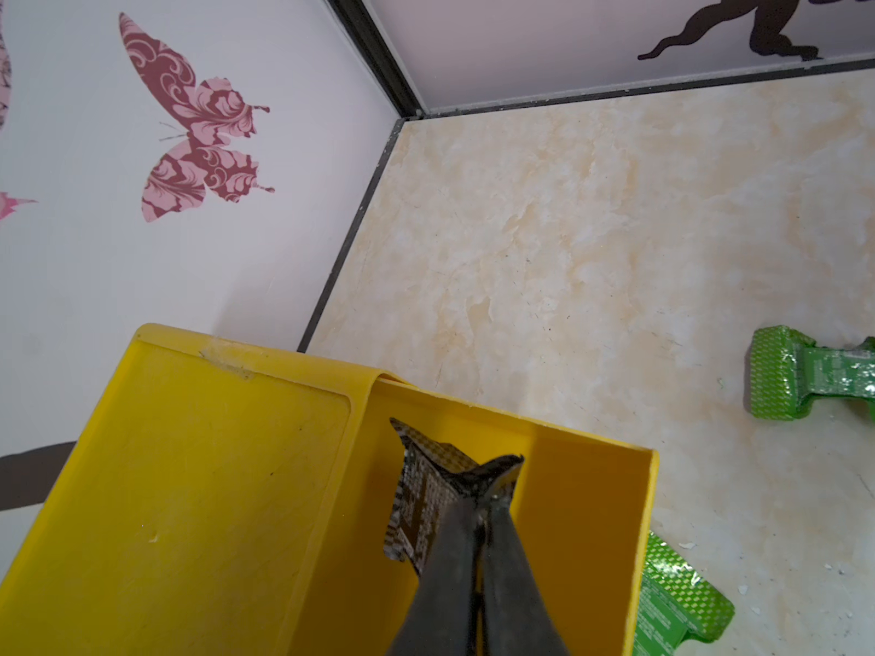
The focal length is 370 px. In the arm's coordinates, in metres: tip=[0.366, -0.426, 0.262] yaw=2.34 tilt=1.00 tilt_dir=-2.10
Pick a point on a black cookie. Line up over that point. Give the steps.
Black cookie: pixel (419, 499)
Spot straight below the gripper: (592, 518)
Gap right in the picture ≈ -0.013 m
Gap up in the picture ≈ 0.005 m
Picture right, in the arm's axes = (cos(yaw), sin(yaw)) = (cos(2.34), sin(2.34)) = (-0.696, 0.718)
Picture up, in the arm's axes = (-sin(yaw), cos(yaw)) = (-0.718, -0.696)
Move = gap right × picture right + gap up × picture up = -0.013 × (-0.696, 0.718) + 0.005 × (-0.718, -0.696) = (0.005, -0.013) m
Target = tip + move = (0.366, -0.426) + (0.005, -0.013) = (0.371, -0.439) m
Distance to move = √(0.005² + (-0.013)²) = 0.014 m
Already lined up (within 0.02 m)? 0.014 < 0.02, so yes
